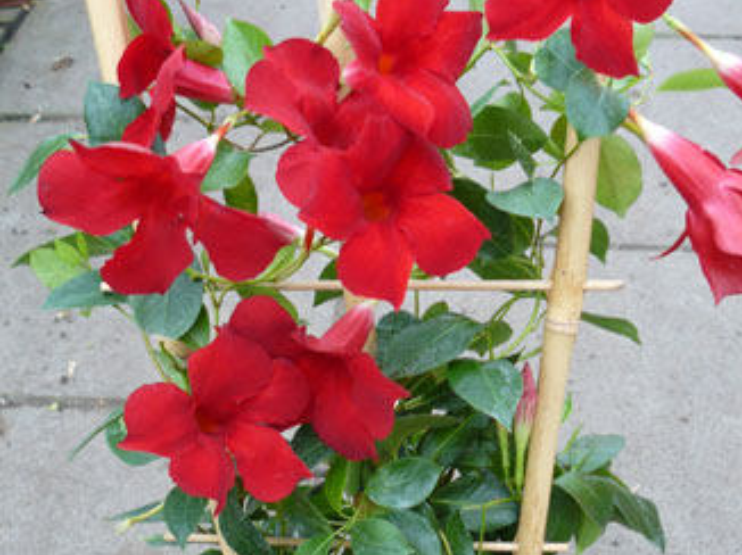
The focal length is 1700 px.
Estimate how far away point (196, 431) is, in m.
0.810
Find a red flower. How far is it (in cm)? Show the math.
Pixel: (155, 212)
Opposite edges: (39, 174), (276, 253)
Size in pixels = sqrt((276 - 39)^2 + (253 - 174)^2) = 250 px
Physical size: about 10.8 cm
Distance = focal length * physical size / size in pixels = 1700 * 10.8 / 250 = 73.4 cm
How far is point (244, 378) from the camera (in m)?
0.798
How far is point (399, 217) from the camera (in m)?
0.739
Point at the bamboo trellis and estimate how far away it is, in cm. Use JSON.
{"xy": [556, 287], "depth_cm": 89.0}
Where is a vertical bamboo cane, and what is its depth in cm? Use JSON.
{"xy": [549, 433], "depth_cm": 94.3}
